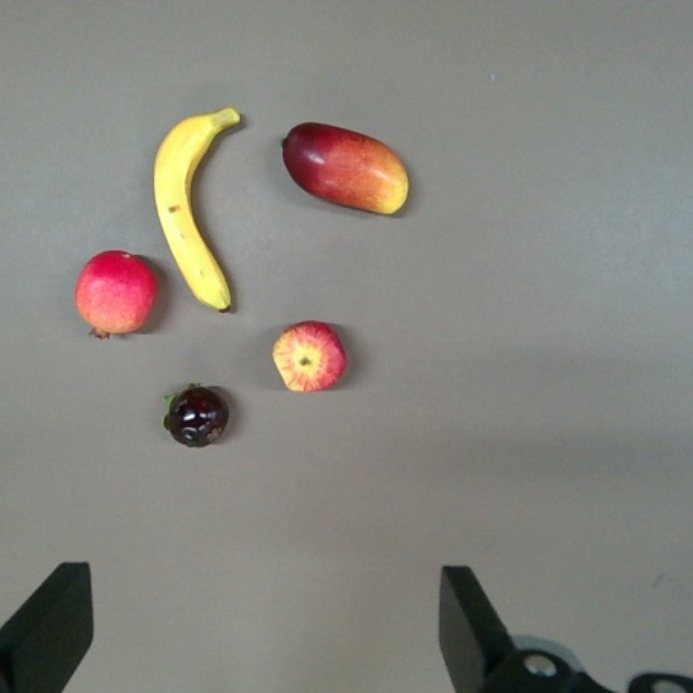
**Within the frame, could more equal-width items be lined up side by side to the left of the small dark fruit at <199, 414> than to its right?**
No

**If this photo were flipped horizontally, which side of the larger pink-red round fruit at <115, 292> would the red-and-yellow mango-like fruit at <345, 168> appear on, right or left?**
Left

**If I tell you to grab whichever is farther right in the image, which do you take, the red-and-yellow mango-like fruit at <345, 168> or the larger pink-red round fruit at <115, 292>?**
The red-and-yellow mango-like fruit

